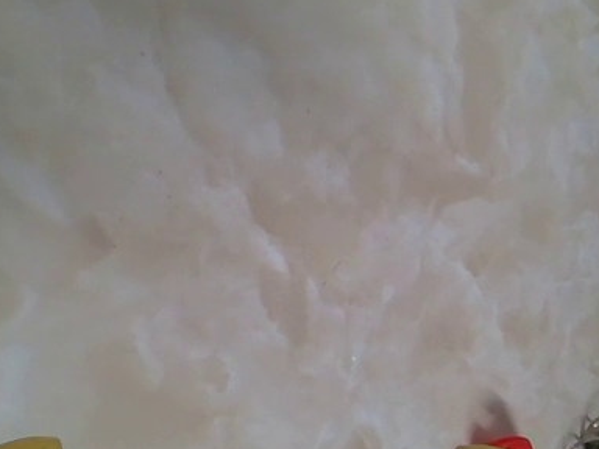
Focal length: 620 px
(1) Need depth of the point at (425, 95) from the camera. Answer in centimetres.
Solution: The camera is separated from the point at (425, 95) by 21.0 centimetres.
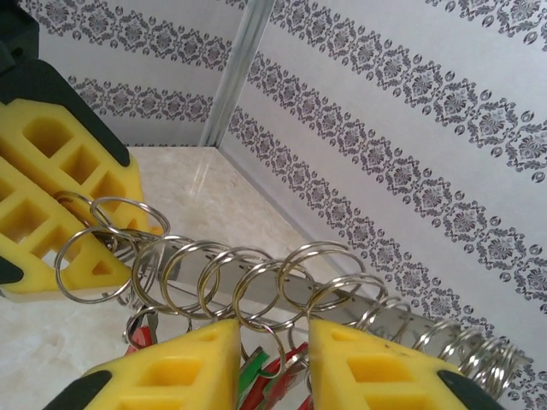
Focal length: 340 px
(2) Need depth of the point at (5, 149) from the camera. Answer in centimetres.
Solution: The camera is separated from the point at (5, 149) by 9.1 centimetres.
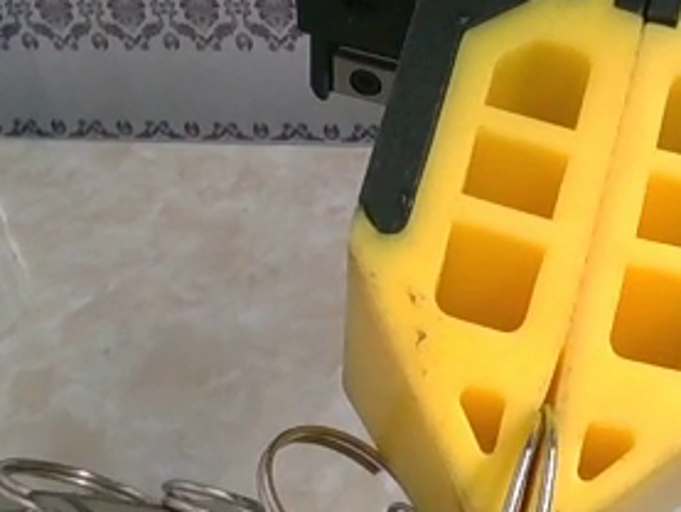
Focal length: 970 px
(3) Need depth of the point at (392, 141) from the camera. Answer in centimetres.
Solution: The camera is separated from the point at (392, 141) by 10.6 centimetres.
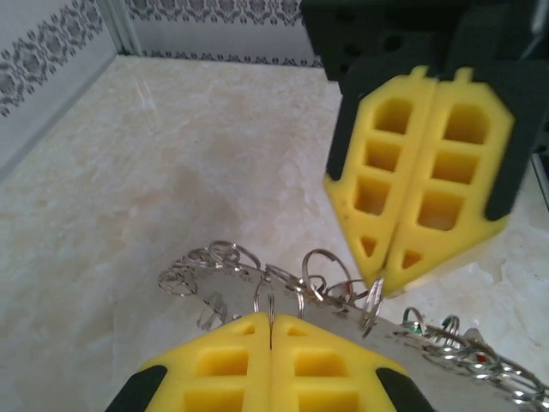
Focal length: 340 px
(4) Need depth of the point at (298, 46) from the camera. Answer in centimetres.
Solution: The camera is separated from the point at (298, 46) by 65.6 centimetres.
